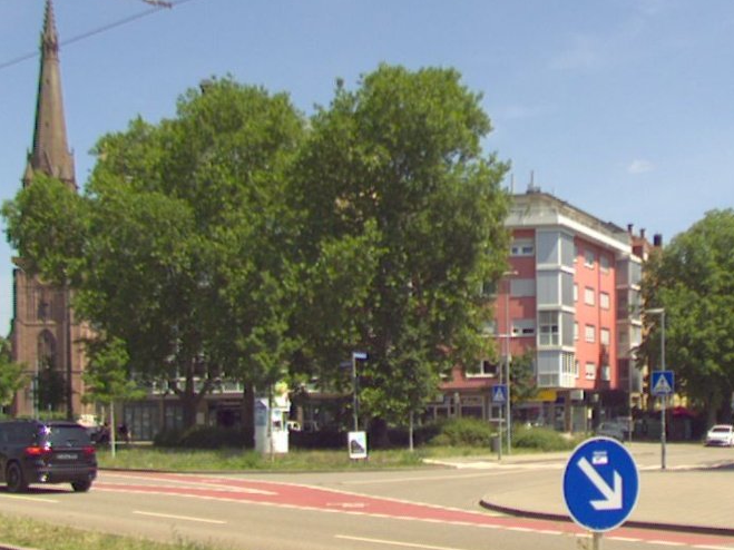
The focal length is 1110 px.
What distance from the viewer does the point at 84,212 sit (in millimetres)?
66619

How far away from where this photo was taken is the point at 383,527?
691 inches

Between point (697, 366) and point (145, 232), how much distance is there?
40887 millimetres

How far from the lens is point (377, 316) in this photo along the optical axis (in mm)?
56685

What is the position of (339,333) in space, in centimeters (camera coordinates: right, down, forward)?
(-123, 261, 5031)

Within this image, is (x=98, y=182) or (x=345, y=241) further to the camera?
(x=98, y=182)

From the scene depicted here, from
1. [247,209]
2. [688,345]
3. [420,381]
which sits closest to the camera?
[420,381]

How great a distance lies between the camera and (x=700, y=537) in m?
16.0

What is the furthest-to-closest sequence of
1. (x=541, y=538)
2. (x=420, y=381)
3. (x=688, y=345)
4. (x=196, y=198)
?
1. (x=688, y=345)
2. (x=196, y=198)
3. (x=420, y=381)
4. (x=541, y=538)

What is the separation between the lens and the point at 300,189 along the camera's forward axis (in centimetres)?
5340

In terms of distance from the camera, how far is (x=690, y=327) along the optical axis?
252ft

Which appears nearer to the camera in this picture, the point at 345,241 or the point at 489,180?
the point at 345,241

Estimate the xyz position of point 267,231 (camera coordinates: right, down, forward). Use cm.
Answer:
(-481, -203, 5489)

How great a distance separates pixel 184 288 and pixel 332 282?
784 inches

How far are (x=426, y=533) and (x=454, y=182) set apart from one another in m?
39.1

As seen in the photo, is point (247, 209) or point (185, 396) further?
point (185, 396)

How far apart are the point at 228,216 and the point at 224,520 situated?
136 ft

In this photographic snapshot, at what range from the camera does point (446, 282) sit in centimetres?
6086

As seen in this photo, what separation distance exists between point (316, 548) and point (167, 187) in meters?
50.1

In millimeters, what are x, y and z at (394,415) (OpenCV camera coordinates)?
(1356, 6568, 52773)

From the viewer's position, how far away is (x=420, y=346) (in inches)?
1961

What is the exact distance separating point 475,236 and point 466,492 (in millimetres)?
26746

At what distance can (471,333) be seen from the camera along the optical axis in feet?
189
